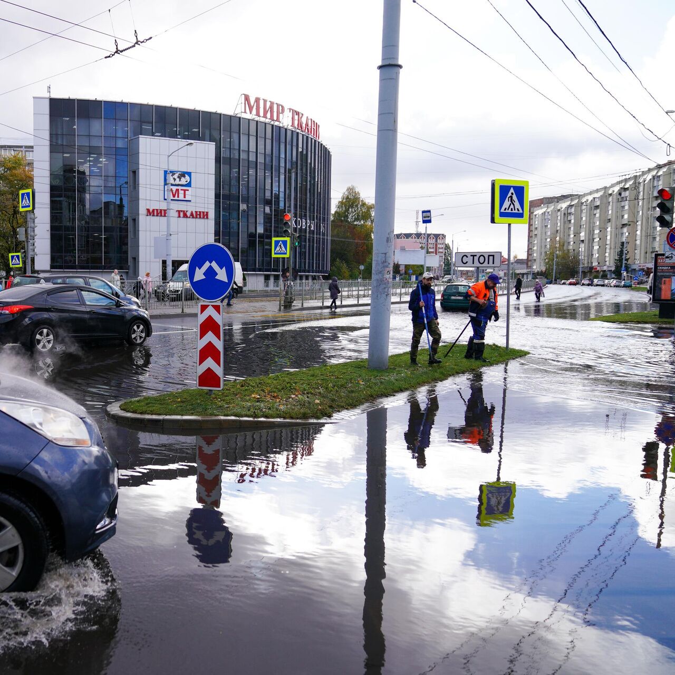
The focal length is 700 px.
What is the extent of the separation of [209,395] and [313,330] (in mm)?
12911

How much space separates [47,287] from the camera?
46.6 ft

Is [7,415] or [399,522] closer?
[7,415]

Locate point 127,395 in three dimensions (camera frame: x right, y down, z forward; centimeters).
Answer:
(-302, 83, 1002)

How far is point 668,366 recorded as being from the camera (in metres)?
14.5

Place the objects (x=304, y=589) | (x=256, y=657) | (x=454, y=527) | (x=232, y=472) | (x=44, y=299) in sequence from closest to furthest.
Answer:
(x=256, y=657) < (x=304, y=589) < (x=454, y=527) < (x=232, y=472) < (x=44, y=299)

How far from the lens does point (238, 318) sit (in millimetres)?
27078

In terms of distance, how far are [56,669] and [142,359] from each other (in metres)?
11.5

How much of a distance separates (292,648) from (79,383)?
28.3ft

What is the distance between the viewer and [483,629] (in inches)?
140

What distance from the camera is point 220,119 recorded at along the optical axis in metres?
66.3

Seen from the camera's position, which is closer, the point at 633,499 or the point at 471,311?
the point at 633,499

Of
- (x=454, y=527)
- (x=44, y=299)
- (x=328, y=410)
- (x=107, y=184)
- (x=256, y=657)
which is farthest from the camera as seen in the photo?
(x=107, y=184)

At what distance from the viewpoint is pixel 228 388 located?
31.3ft

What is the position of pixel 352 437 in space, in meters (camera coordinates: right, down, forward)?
(0.16, 1.12, 7.76)

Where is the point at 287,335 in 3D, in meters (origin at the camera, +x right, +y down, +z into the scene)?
(-1.43, -0.07, 19.95)

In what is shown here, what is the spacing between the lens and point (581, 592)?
157 inches

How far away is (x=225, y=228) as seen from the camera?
6781 centimetres

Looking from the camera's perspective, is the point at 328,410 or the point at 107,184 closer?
the point at 328,410

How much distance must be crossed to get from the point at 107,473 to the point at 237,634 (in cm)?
119

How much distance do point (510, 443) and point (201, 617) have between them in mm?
4810

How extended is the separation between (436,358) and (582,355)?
4464 mm

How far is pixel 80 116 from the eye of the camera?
2349 inches
